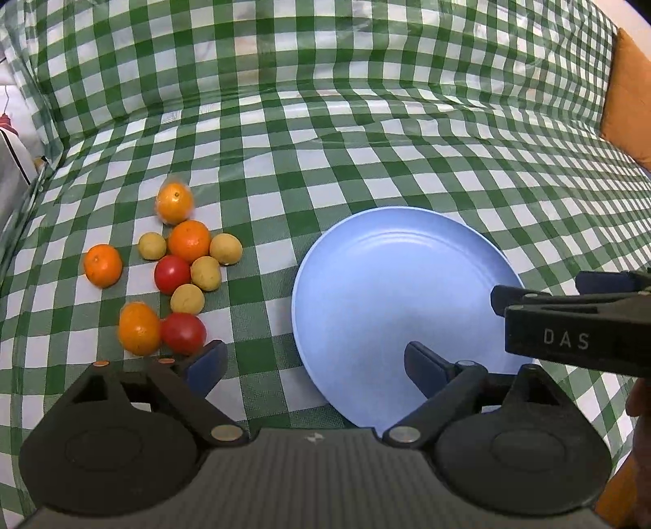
quick q: the point at x=116, y=332 farther from cam than the point at x=537, y=283?
Answer:
no
From the camera, how far is the point at x=101, y=344 in millimeters?
Answer:
197 millimeters
Next: the point at x=359, y=163 or the point at x=258, y=317, which is closer to the camera?
Answer:
the point at x=258, y=317
